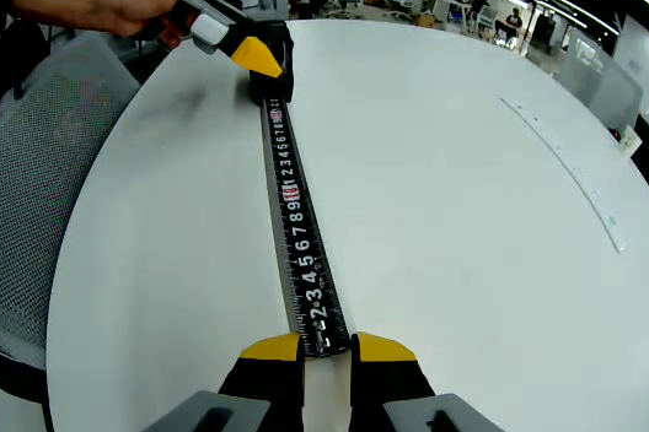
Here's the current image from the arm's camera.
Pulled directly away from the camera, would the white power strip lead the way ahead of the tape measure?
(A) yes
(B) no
A
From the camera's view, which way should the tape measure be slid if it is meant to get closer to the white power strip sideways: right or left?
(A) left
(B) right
B
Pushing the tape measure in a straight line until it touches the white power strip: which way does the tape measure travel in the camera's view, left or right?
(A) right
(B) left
A
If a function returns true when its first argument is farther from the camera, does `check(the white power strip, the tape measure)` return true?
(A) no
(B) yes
B
